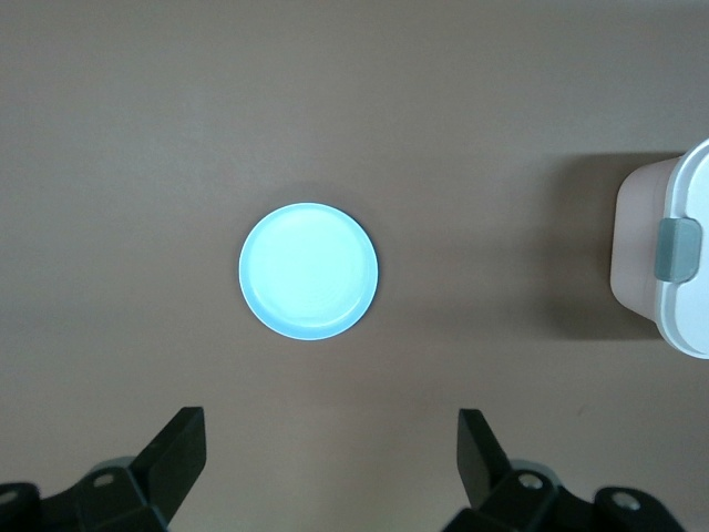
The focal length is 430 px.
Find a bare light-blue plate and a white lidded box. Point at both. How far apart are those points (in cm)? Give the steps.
Bare light-blue plate: pixel (308, 269), depth ≈ 58.6 cm
White lidded box: pixel (664, 255), depth ≈ 43.9 cm
Difference across the image ≈ 38.3 cm
Depth difference = 58.6 - 43.9 = 14.7 cm
Distance = √(difference across the image² + depth difference²) = √(38.3² + 14.7²) = 41.0 cm
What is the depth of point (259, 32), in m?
0.541
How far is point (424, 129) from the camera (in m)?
0.562
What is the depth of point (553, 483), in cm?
10.4
